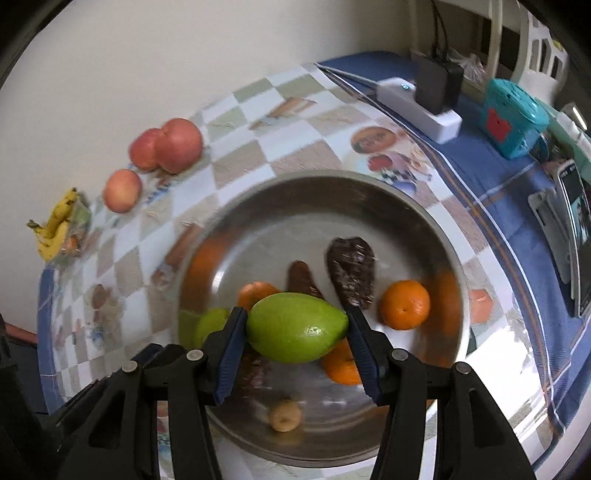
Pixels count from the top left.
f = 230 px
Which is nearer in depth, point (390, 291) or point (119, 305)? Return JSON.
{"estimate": "point (390, 291)"}
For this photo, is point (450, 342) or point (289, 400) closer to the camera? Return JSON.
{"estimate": "point (450, 342)"}
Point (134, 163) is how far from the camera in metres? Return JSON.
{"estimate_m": 0.286}
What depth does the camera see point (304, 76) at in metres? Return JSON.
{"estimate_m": 0.295}
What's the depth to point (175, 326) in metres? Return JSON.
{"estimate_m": 0.167}
